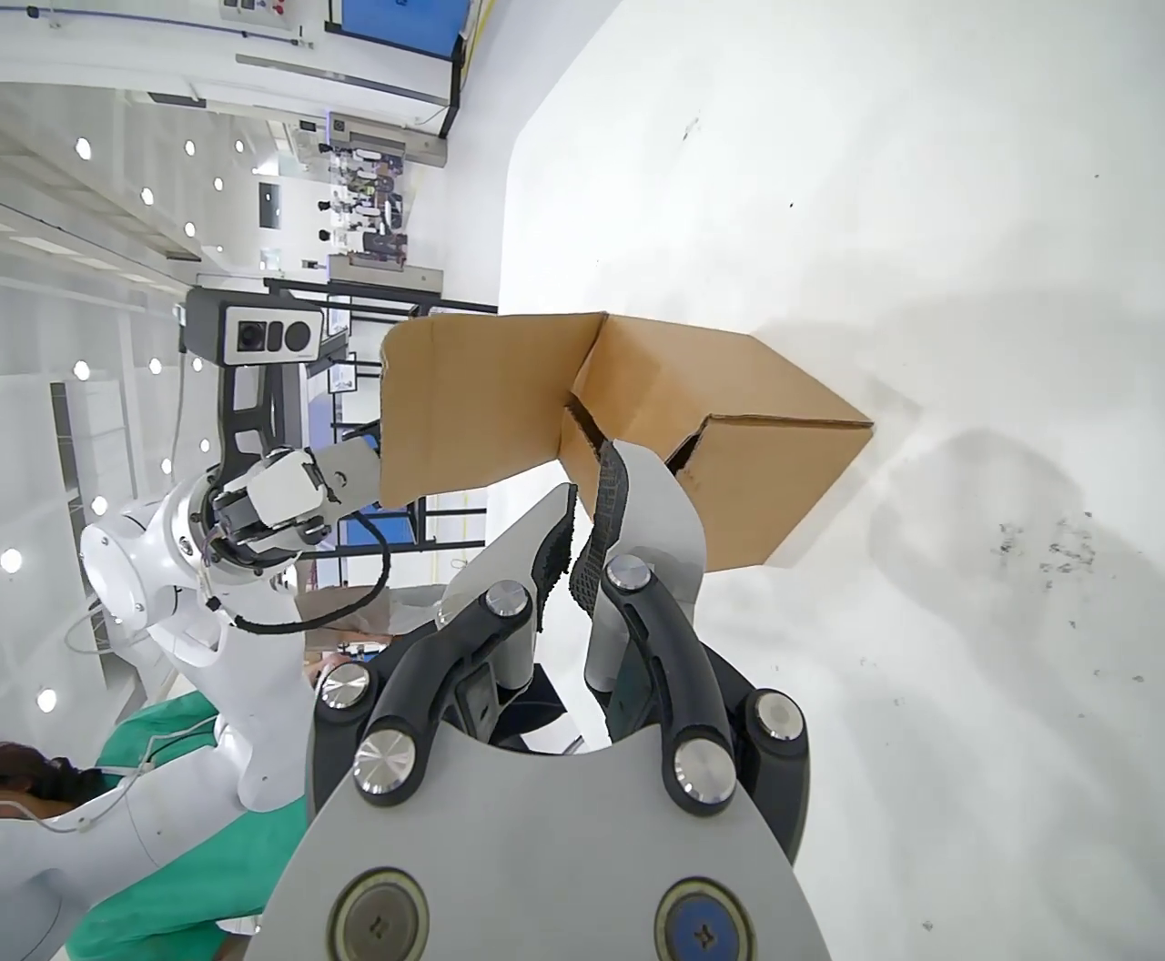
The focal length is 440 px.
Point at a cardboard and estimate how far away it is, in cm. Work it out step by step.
Position in the image: (479, 399)
Edges: (382, 382), (839, 475)
Span in the image = √((839 − 382)² + (475 − 382)²) = 466 px
Physical span ≈ 18.3 cm
Distance = focal length × physical span ÷ span in the image = 440 × 18.3 ÷ 466 = 17.3 cm
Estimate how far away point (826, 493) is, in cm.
18.1
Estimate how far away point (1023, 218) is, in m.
0.12
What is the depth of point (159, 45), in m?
2.56
